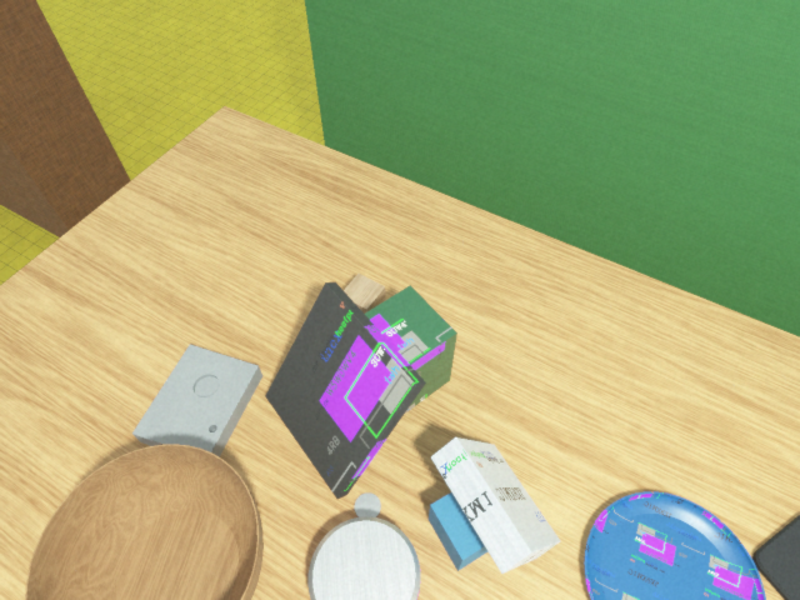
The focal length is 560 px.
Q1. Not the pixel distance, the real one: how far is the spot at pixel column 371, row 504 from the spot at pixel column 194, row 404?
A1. Approximately 0.19 metres

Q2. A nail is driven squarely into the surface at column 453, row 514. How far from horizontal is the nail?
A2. Approximately 90°

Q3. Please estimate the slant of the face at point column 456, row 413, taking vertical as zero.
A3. Approximately 90°

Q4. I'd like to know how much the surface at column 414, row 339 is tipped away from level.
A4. Approximately 0°

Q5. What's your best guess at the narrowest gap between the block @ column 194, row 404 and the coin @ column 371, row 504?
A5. Approximately 0.13 metres

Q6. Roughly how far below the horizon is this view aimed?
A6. Approximately 55°

